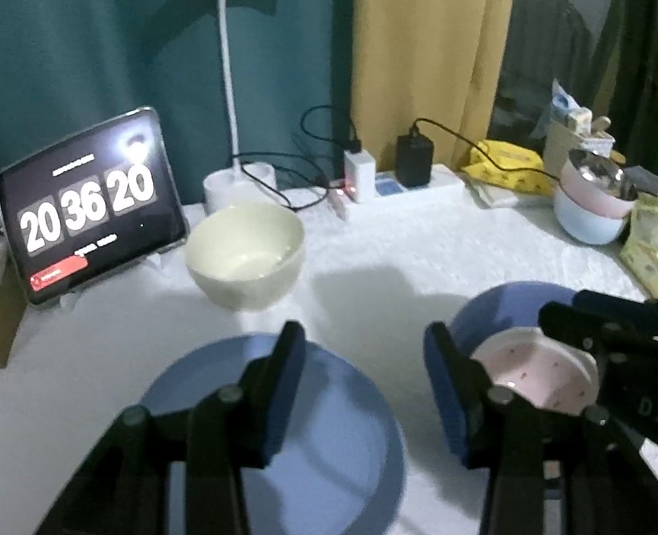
Between the flat blue plate at (319,441) and the spot at pixel (229,118), which is further from where the shot was taken?
=> spot at pixel (229,118)
Which of these two is further from the camera: the spot at pixel (330,309), the spot at pixel (552,228)?
=> spot at pixel (552,228)
Depth reading at the spot at pixel (412,197) in cm? Digits only.
=> 45.0
Based on this photo, what's the distance between the flat blue plate at (319,441) and the cream bowl at (246,252) in cm? Digits only.
=> 23.2
How far is the cream bowl at (246,252) from me, looking through this camera in cm? Digits only.
=> 38.4
What distance separates the tablet clock at (90,207) from the camera in cm? Digits only.
=> 33.6
the camera and the spot at pixel (139,45) less than 50 cm apart? True or false?
=> True.
Next: the spot at pixel (405,40) or the spot at pixel (535,240), which is closer to the camera?
=> spot at pixel (405,40)
